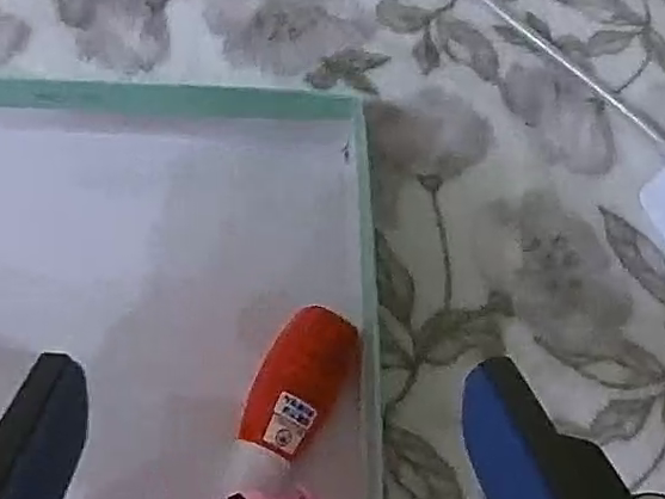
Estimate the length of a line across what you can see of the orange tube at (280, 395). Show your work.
Physical size ≈ 2.6 cm
Opposite edges: (254, 379), (322, 422)
Apparent size = √((322 − 254)² + (422 − 379)²) = 80 px
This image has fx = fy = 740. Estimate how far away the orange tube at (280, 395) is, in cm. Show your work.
Depth = focal length × physical size ÷ apparent size = 740 × 2.6 ÷ 80 = 24.1 cm
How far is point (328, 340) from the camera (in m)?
0.237
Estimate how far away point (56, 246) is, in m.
0.269
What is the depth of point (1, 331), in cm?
25.1
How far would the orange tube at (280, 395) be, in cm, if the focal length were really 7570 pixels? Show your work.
Depth = focal length × physical size ÷ apparent size = 7570 × 2.6 ÷ 80 = 246.0 cm
